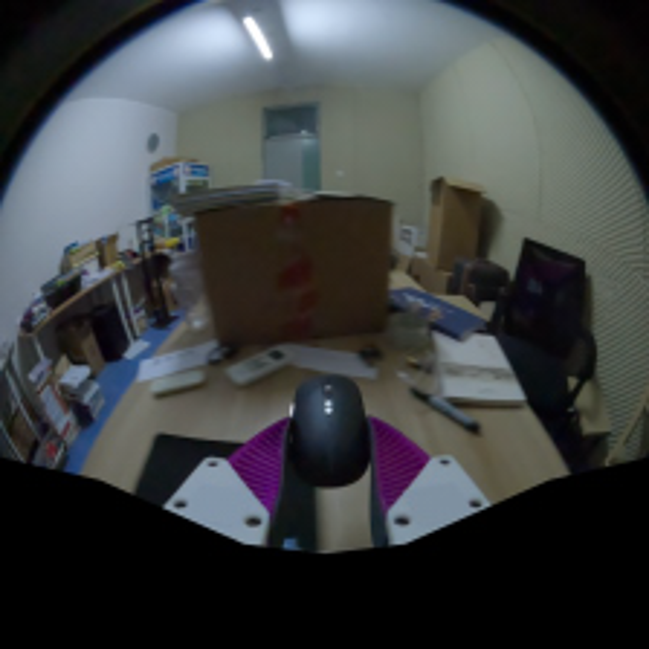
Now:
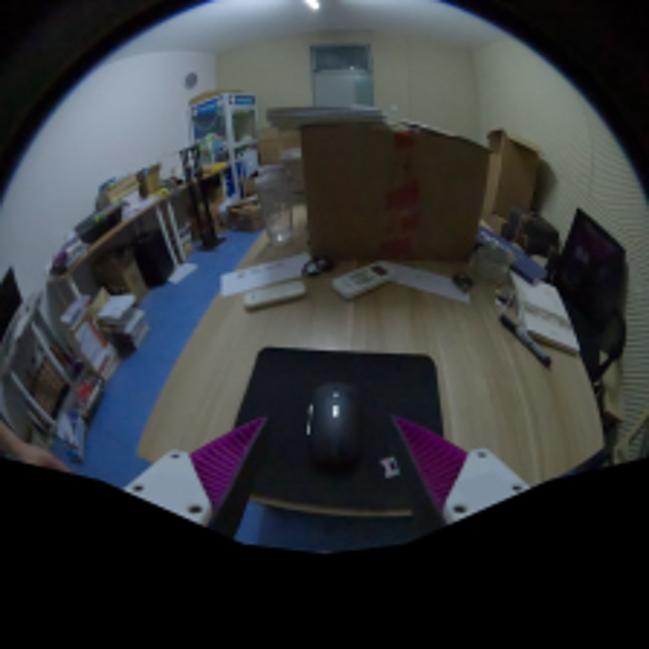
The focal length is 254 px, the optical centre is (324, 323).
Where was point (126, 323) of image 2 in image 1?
[83, 393]
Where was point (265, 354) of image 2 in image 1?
[160, 440]
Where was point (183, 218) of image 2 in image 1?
[138, 293]
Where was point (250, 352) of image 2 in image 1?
[149, 436]
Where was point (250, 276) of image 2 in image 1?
[164, 363]
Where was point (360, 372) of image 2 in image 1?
hidden
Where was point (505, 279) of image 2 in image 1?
[425, 342]
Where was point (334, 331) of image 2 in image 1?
[221, 420]
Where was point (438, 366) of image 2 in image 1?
hidden
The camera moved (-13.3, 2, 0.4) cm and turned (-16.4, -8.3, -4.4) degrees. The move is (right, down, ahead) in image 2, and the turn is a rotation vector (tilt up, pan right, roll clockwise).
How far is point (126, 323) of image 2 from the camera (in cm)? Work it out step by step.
Same point in image 1: (83, 393)
Lens distortion: too large to triangulate
Estimated depth ≈ 121.8 cm
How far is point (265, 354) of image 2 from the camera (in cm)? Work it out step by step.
Same point in image 1: (160, 440)
Lens distortion: too large to triangulate
Estimated depth ≈ 36.7 cm
